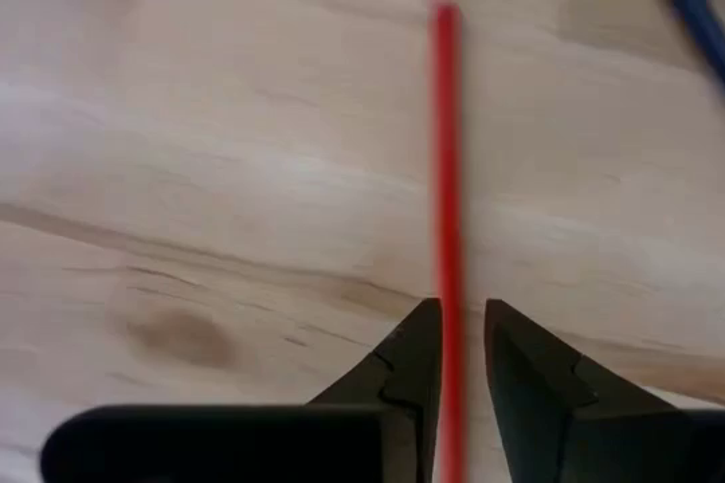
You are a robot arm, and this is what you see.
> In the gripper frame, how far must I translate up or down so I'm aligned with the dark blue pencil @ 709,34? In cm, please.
Up: 7.0 centimeters.
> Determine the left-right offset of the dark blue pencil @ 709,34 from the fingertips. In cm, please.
Right: 6.7 centimeters.
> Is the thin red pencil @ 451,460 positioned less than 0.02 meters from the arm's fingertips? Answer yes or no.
No.
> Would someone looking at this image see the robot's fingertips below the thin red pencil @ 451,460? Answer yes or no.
No.
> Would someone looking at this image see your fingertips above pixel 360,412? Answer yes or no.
Yes.
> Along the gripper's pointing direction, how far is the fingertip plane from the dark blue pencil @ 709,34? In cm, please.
3.5 centimeters.
